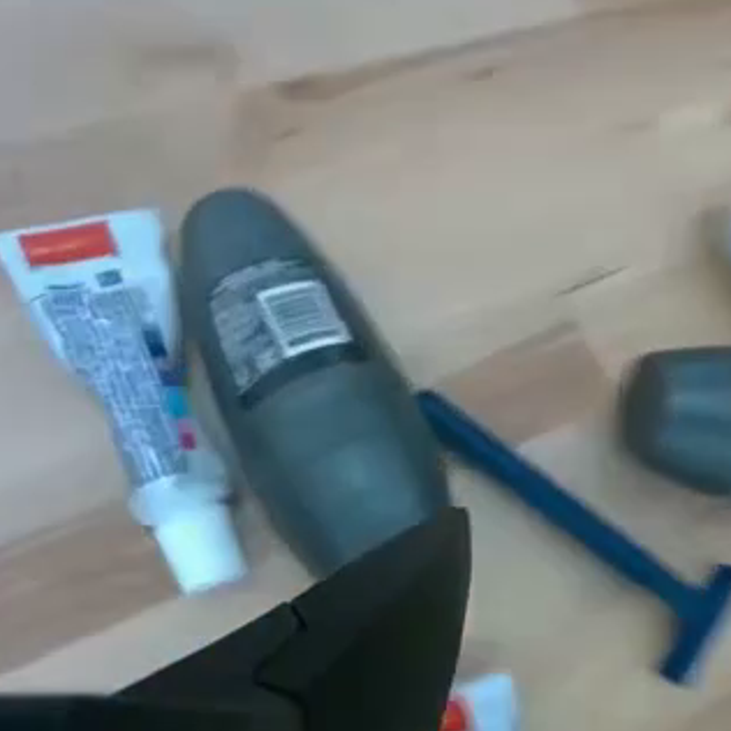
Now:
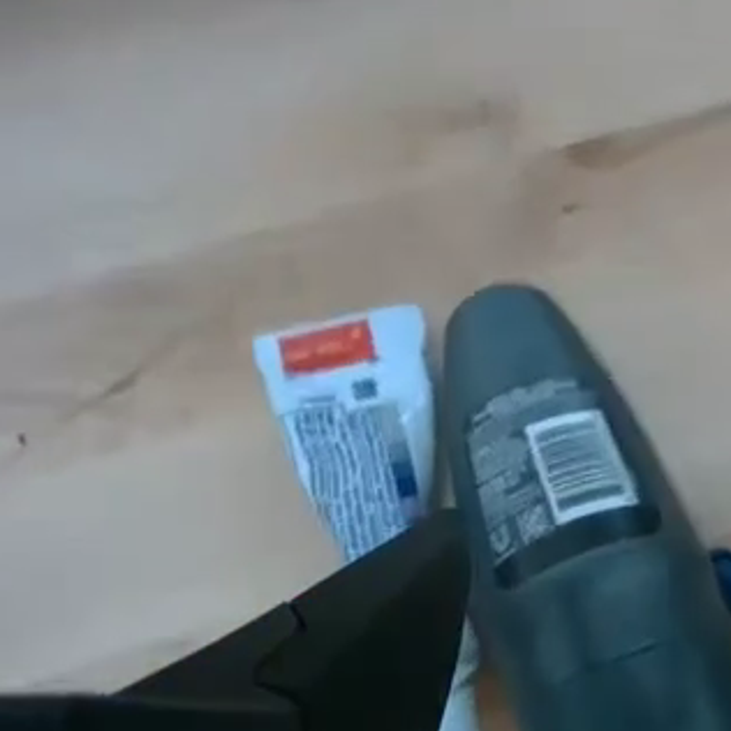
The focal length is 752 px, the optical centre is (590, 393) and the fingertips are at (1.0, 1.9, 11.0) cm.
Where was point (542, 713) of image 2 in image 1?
[283, 495]
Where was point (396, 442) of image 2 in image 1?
[145, 316]
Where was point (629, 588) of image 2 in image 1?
[346, 398]
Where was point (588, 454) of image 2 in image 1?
[310, 309]
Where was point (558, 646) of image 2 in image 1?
[293, 444]
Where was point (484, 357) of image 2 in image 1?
[218, 244]
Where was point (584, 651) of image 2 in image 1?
[314, 445]
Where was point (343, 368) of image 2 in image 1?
[86, 261]
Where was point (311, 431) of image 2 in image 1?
[61, 311]
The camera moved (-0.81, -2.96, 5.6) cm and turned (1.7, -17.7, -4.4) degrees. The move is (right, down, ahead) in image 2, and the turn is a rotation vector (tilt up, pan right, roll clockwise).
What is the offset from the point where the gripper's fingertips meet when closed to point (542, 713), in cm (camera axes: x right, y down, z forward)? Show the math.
Same point in image 1: (283, 495)
Lens distortion: small
Corrected for the turn = (283, 495) rotated by (-1.7, 17.7, 4.4) degrees = (523, 496)
Shift in y = 496 - 713 = -217 px
Pixels from centre = 496 - 393 = 103 px
Depth = (focal length * move down - pixels from centre * move ahead) / shift = (752 * (-2.96) - 103 * 5.6) / (-217) = (-2225.92 - 576.8) / (-217) = -2802.72 / (-217) = 12.9 cm
Right of the camera = (x - centre x) * depth / focal length = (542 - 590) * 12.9 / 752 = -0.8 cm
Down from the camera = (y - centre y) * depth / focal length = (713 - 393) * 12.9 / 752 = 5.5 cm
Offset = (right, down, depth) - fingertips = (-0.8, 5.5, 12.9) - (1.0, 1.9, 11.0) = (-1.8, 3.6, 1.9) cm
Would the fingertips close on that exact spot? no
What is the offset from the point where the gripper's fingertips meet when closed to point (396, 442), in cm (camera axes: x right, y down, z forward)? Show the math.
Same point in image 1: (145, 316)
Lens distortion: small
Corrected for the turn = (145, 316) rotated by (-1.7, 17.7, 4.4) degrees = (423, 325)
Shift in y = 325 - 442 = -117 px
Pixels from centre = 325 - 393 = -68 px
Depth = (focal length * move down - pixels from centre * move ahead) / shift = (752 * (-2.96) - (-68) * 5.6) / (-117) = (-2225.92 - (-380.8)) / (-117) = -1845.12 / (-117) = 15.8 cm
Right of the camera = (x - centre x) * depth / focal length = (396 - 590) * 15.8 / 752 = -4.1 cm
Down from the camera = (y - centre y) * depth / focal length = (442 - 393) * 15.8 / 752 = 1.0 cm
Offset = (right, down, depth) - fingertips = (-4.1, 1.0, 15.8) - (1.0, 1.9, 11.0) = (-5.1, -0.9, 4.8) cm
Would the fingertips close on that exact spot? no
